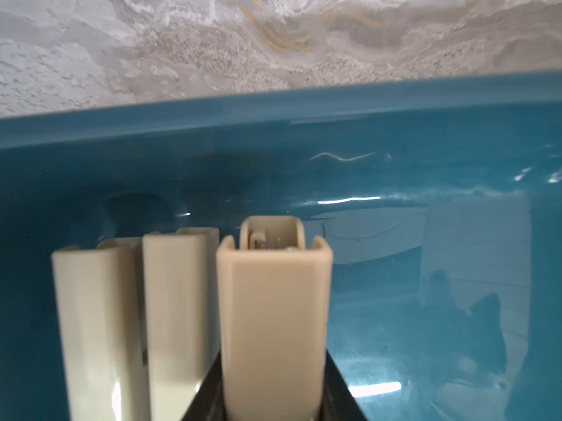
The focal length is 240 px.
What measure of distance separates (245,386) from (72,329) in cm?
8.1

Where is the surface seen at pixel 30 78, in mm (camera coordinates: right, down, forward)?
(-135, -67, 123)

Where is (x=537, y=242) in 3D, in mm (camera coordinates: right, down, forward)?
(125, 15, 120)

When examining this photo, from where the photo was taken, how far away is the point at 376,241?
0.400 ft

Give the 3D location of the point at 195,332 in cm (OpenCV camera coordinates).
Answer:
(-3.4, 4.5, 9.2)

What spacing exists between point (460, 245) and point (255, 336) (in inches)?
4.47

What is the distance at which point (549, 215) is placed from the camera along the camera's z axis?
0.118m

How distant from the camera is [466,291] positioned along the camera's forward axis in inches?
4.84

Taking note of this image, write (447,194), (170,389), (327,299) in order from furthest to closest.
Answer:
1. (447,194)
2. (170,389)
3. (327,299)

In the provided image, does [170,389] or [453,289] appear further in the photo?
[453,289]

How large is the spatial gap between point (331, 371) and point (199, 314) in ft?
0.172

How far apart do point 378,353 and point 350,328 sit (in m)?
0.020

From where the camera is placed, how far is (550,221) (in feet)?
0.388

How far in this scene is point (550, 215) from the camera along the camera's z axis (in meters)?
0.118

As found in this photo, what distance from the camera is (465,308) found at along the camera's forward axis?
124 mm

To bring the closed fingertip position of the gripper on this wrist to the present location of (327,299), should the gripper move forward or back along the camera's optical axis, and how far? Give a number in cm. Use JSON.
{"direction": "back", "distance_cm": 3.1}

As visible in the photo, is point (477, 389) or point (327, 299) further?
point (477, 389)

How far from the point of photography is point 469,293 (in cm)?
12.3

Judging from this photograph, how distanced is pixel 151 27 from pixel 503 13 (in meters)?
0.181

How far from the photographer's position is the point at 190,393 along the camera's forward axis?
0.094 meters

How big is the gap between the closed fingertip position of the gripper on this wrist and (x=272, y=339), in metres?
0.039

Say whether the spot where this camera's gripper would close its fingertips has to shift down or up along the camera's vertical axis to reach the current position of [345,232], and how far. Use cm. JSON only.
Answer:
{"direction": "up", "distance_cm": 4.1}

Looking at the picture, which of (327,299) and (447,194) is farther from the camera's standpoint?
(447,194)

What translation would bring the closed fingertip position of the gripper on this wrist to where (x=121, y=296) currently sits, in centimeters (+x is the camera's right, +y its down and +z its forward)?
(-6.3, -1.8, 0.1)

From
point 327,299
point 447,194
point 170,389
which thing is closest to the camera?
point 327,299

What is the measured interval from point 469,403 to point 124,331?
0.177m

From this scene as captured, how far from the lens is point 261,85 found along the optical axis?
4.88 inches
